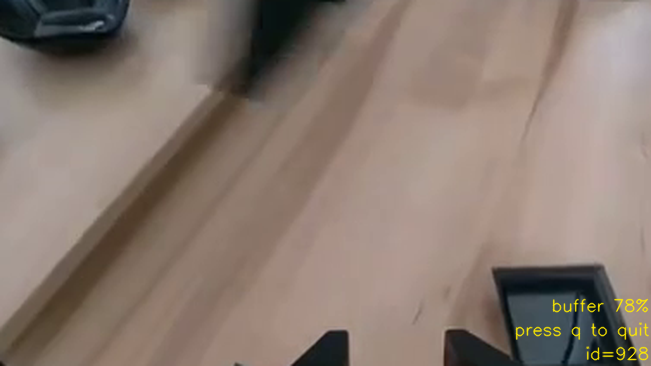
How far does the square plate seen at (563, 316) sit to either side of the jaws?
Right by 10.4cm
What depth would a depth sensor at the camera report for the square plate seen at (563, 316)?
29.9cm
